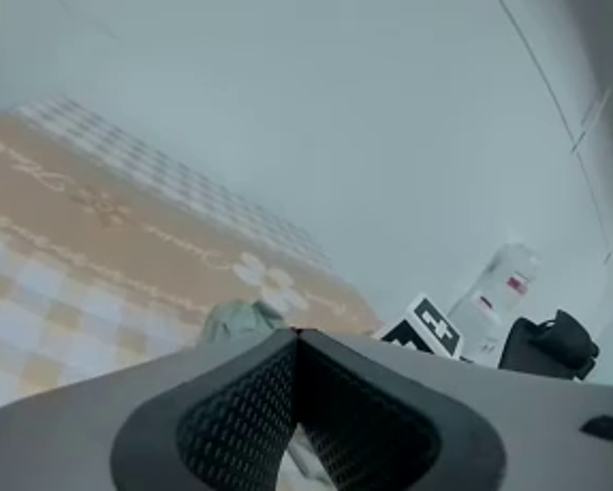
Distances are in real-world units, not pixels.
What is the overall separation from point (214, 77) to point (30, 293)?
2.807 feet

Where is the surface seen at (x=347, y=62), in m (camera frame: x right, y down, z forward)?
(0.152, -0.645, 1.020)

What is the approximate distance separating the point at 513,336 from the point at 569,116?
5.208 ft

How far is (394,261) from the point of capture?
1.601m

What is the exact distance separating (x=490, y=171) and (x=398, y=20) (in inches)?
38.60

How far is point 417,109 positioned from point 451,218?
65.4cm

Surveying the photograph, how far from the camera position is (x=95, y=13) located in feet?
2.204

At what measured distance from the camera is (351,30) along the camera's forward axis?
3.162 ft

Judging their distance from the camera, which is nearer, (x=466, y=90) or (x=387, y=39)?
(x=387, y=39)

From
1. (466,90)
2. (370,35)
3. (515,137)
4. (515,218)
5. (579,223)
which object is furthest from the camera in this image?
(579,223)

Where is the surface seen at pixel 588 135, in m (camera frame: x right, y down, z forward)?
(2.102, -0.693, 1.858)

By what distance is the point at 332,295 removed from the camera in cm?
83.8

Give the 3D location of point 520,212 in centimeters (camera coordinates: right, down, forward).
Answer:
(136.7, -15.8, 186.6)

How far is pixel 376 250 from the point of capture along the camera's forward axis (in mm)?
1518

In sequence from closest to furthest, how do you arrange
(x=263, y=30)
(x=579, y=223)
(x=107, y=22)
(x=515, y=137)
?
(x=107, y=22) < (x=263, y=30) < (x=515, y=137) < (x=579, y=223)

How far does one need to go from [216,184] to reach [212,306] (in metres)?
0.618

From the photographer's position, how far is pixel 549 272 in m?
2.458

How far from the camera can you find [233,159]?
1.056 meters

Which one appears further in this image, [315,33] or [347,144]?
[347,144]

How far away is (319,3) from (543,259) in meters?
2.512

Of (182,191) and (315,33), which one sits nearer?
(182,191)

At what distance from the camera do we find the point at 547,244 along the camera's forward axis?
2.224m

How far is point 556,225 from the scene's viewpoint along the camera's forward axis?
2.162 meters
